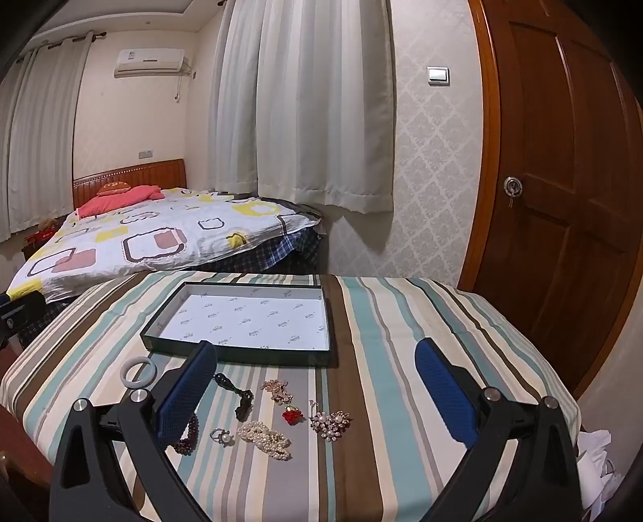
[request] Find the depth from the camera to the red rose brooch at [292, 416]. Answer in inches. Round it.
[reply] around 11 inches
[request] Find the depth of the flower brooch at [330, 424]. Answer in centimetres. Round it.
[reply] around 26 centimetres
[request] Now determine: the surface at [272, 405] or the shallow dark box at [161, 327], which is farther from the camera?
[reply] the shallow dark box at [161, 327]
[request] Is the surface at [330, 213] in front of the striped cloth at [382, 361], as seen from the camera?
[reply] no
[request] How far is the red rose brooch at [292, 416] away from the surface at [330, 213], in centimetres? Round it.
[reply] around 104 centimetres
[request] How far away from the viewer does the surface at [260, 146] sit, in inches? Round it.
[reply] around 50 inches
